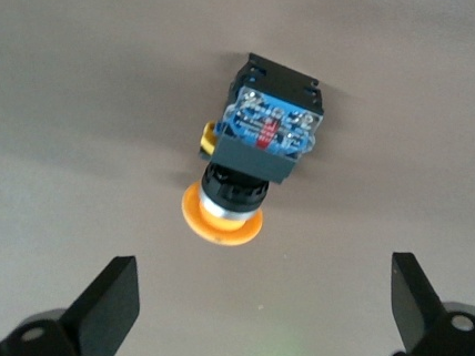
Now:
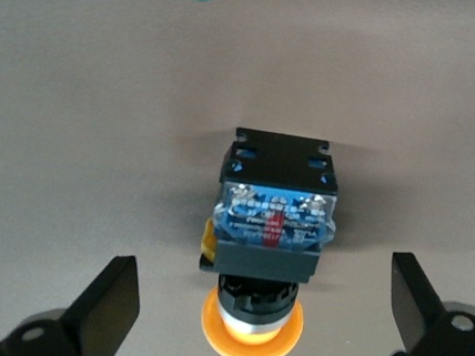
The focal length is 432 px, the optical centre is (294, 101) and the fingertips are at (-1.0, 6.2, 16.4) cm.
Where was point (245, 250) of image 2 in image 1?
[241, 146]
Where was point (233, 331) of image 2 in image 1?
[207, 214]
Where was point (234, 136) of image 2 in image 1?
[247, 58]
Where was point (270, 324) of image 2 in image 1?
[240, 213]
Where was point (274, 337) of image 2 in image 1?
[237, 228]
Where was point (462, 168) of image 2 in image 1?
[411, 124]
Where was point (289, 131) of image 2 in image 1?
[290, 65]
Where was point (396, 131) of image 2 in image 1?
[371, 83]
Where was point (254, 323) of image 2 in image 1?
[229, 209]
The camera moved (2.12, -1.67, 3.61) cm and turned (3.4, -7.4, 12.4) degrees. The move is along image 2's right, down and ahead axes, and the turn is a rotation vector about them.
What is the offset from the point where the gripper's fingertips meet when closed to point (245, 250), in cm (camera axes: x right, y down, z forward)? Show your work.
Same point in image 1: (241, 146)
Lens distortion: small
Corrected for the turn = (241, 146) rotated by (-3.4, 7.4, -12.4) degrees = (310, 176)
Parallax in y = 176 - 250 = -74 px
Pixels from centre = 176 - 101 = 75 px
Depth = (focal length * move down - pixels from centre * move ahead) / parallax = (432 * (-1.67) - 75 * 3.61) / (-74) = (-721.44 - 270.75) / (-74) = -992.19 / (-74) = 13.4 cm
Right of the camera = (x - centre x) * depth / focal length = (245 - 294) * 13.4 / 432 = -1.5 cm
Down from the camera = (y - centre y) * depth / focal length = (250 - 101) * 13.4 / 432 = 4.6 cm
From the fingertips = (right, down, depth) - fingertips = (-1.5, 4.6, 13.4) - (-1.0, 6.2, 16.4) = (-0.5, -1.6, -3.0) cm
Between the fingers? no
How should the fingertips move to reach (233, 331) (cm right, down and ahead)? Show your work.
Same point in image 1: (207, 214)
Lens distortion: small
Corrected for the turn = (207, 214) rotated by (-3.4, 7.4, -12.4) degrees = (291, 250)
Parallax in y = 250 - 331 = -81 px
Pixels from centre = 250 - 101 = 149 px
Depth = (focal length * move down - pixels from centre * move ahead) / parallax = (432 * (-1.67) - 149 * 3.61) / (-81) = (-721.44 - 537.89) / (-81) = -1259.33 / (-81) = 15.5 cm
Right of the camera = (x - centre x) * depth / focal length = (233 - 294) * 15.5 / 432 = -2.2 cm
Down from the camera = (y - centre y) * depth / focal length = (331 - 101) * 15.5 / 432 = 8.3 cm
From the fingertips = (right, down, depth) - fingertips = (-2.2, 8.3, 15.5) - (-1.0, 6.2, 16.4) = (-1.2, 2.1, -0.9) cm
Between the fingers? no
